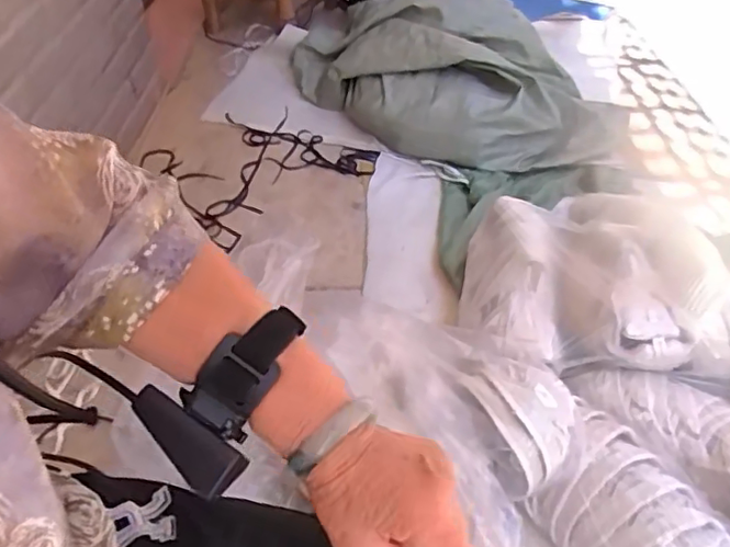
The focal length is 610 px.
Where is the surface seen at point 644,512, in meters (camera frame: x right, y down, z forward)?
(0.325, 0.275, 0.698)

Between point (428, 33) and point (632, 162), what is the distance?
1.913ft

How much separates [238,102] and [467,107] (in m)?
0.721

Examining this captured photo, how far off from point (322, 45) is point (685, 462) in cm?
132.4

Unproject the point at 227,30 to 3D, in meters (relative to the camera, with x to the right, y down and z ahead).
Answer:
(-0.399, -0.721, 1.805)

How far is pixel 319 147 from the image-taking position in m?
1.444

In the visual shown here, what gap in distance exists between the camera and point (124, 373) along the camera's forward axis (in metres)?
0.823

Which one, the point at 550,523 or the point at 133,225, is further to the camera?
the point at 550,523

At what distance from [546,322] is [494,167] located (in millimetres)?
590

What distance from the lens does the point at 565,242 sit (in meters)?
0.940

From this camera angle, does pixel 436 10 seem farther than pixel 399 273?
Yes

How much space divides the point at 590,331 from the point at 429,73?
771 millimetres

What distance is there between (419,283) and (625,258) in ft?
1.266

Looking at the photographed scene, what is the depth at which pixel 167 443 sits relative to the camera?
0.358 meters

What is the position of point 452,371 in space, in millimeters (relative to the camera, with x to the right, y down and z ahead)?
(113, 122, 776)

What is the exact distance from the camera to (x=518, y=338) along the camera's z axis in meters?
0.867

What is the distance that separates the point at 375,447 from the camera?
13.52 inches

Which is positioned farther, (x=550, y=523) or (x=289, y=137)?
(x=289, y=137)

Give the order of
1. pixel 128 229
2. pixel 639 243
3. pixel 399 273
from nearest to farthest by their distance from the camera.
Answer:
pixel 128 229 → pixel 639 243 → pixel 399 273

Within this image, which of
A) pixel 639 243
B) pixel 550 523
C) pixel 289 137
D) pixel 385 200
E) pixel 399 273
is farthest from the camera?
pixel 289 137

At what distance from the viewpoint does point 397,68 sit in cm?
142.2

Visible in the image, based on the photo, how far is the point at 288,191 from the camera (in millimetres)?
1330

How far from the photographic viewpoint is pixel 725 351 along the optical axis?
889mm
